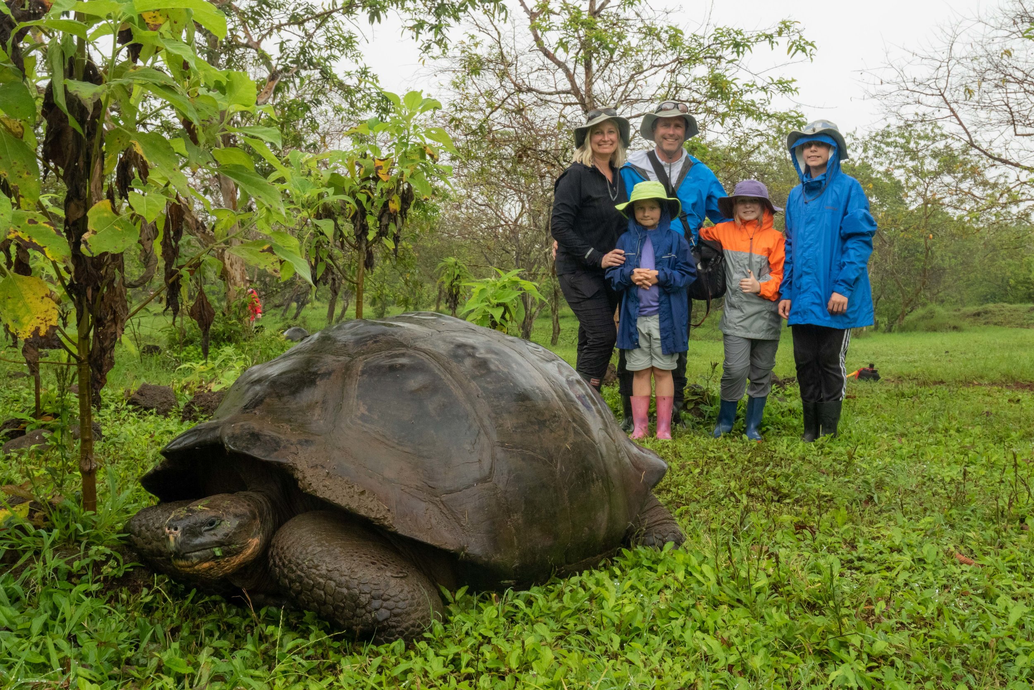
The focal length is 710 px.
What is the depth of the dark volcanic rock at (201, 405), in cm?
441.4
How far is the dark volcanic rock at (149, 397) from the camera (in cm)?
448.8
